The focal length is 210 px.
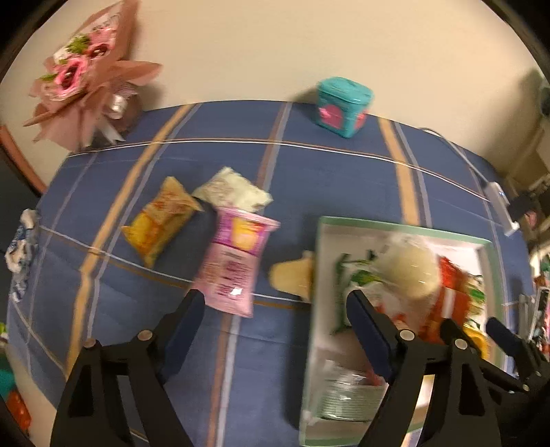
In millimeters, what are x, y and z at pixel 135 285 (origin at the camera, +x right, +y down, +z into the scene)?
(-168, 60, 212)

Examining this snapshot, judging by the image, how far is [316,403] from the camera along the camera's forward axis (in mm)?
142

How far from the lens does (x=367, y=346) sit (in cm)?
8.0

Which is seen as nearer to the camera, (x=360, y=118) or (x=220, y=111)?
(x=360, y=118)

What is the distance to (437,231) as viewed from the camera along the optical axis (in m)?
0.21

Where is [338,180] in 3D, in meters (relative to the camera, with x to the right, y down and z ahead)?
(0.088, -0.076, 0.272)

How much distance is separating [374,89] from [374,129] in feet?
0.30

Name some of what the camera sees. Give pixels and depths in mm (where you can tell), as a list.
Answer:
- white packet (233, 191): 247 mm
- pink packet (233, 264): 191 mm
- pale round snack (292, 275): 191 mm
- pink paper bouquet (86, 79)
- yellow packet (161, 220): 213 mm
- teal box (343, 106): 268 mm

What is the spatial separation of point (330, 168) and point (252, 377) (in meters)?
0.28

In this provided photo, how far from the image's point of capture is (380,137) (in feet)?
1.06

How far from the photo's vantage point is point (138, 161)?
0.31m

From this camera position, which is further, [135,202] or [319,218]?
[135,202]

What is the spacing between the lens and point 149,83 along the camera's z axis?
1.117ft

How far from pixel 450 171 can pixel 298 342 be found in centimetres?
41.4

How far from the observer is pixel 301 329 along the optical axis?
193mm

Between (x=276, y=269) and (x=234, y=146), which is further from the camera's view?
(x=234, y=146)

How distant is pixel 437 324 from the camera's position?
15.6 cm

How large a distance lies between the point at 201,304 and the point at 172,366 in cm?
4.2
